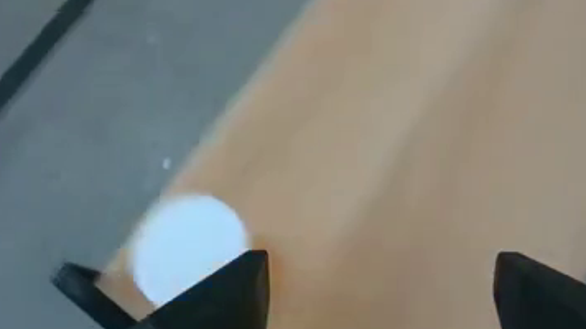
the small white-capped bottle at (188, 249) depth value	20 cm
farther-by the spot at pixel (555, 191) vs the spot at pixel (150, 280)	5 cm
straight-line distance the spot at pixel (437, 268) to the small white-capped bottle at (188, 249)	12 cm
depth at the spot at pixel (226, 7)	153 cm
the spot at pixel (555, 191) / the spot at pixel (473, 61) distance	8 cm
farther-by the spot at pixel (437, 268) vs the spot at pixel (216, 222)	4 cm
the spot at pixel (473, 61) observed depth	27 cm
